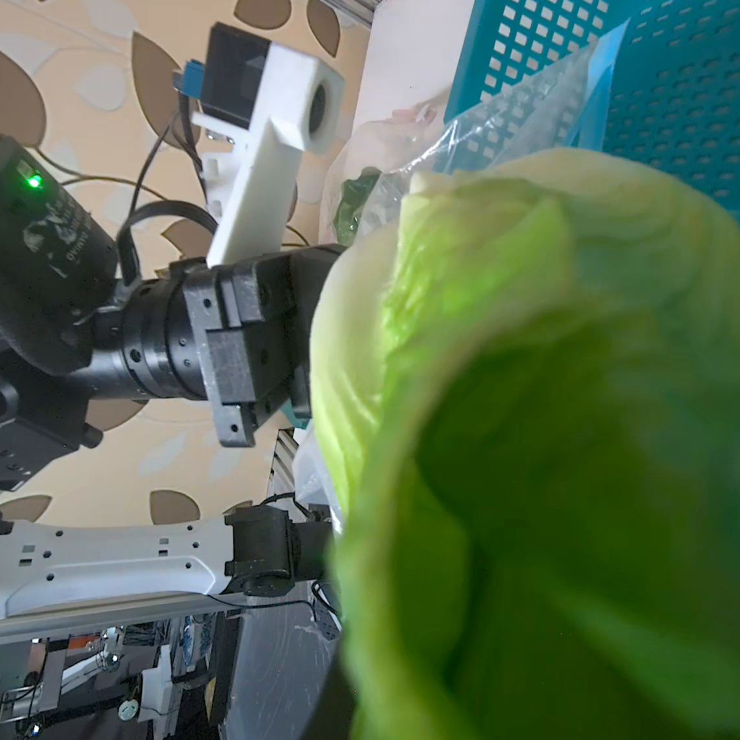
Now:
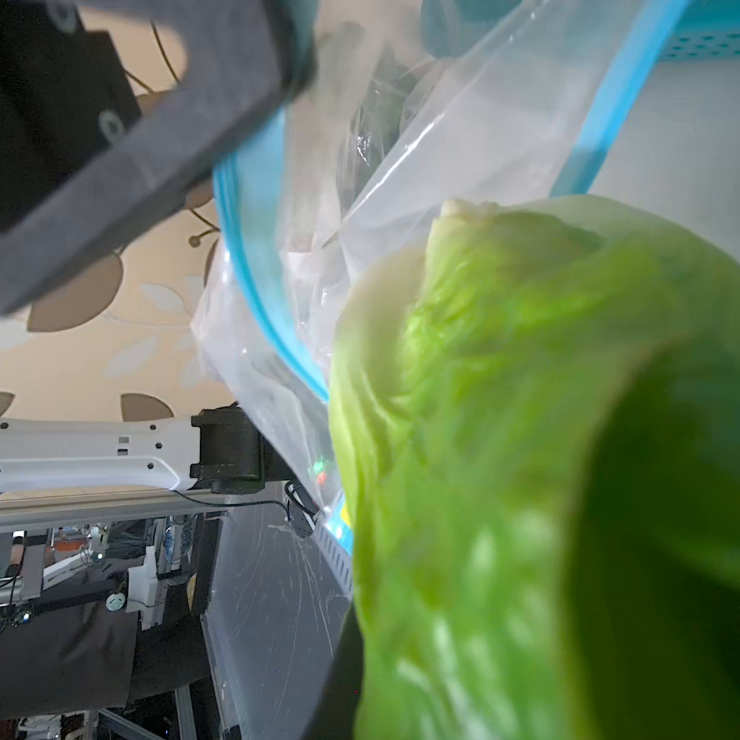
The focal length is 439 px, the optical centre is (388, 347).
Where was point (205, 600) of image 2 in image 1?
[224, 708]
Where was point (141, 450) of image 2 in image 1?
[179, 550]
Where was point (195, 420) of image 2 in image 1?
[228, 519]
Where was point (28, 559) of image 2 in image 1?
[49, 666]
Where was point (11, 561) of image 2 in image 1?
[30, 668]
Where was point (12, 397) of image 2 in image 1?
[49, 499]
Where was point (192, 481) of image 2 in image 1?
[226, 580]
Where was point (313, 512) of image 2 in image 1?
[339, 613]
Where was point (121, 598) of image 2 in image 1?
[134, 706]
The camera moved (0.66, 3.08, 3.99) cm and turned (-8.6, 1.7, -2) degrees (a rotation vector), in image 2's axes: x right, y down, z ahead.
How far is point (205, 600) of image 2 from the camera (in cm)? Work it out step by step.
In image 1: (224, 708)
Lens distortion: small, but non-square pixels can throw off triangulation
Depth by eye ~ 91.1 cm
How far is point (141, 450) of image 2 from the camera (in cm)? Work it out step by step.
In image 1: (179, 550)
Lens distortion: small, but non-square pixels can throw off triangulation
Depth by eye ~ 42.7 cm
